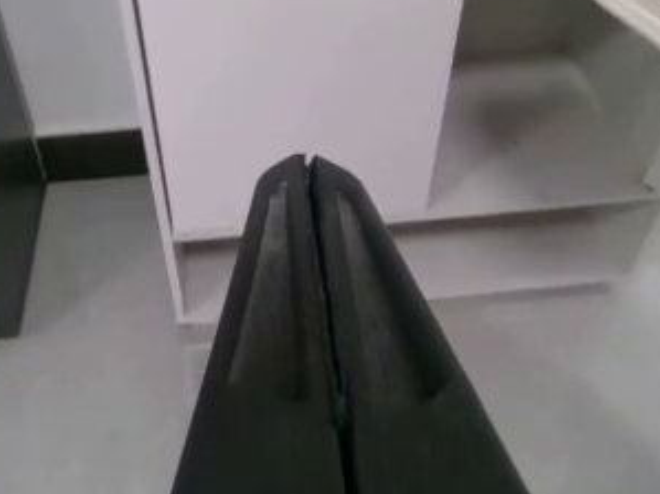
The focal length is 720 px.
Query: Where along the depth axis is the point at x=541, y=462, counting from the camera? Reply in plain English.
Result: The point at x=541, y=462 is at a depth of 28.9 in.
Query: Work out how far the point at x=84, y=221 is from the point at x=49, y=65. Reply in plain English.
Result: The distance from the point at x=84, y=221 to the point at x=49, y=65 is 8.0 in.
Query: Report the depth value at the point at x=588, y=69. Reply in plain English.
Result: The distance between the lens and the point at x=588, y=69 is 34.1 in.
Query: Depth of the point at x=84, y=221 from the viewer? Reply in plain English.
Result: The point at x=84, y=221 lies at roughly 35.5 in from the camera.
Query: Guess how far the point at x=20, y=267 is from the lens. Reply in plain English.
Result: The camera sees the point at x=20, y=267 at a depth of 32.0 in.
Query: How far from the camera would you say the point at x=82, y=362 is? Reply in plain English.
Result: The distance from the camera to the point at x=82, y=362 is 30.0 in.
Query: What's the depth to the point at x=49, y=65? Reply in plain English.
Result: From where the picture was taken, the point at x=49, y=65 is about 33.3 in away.
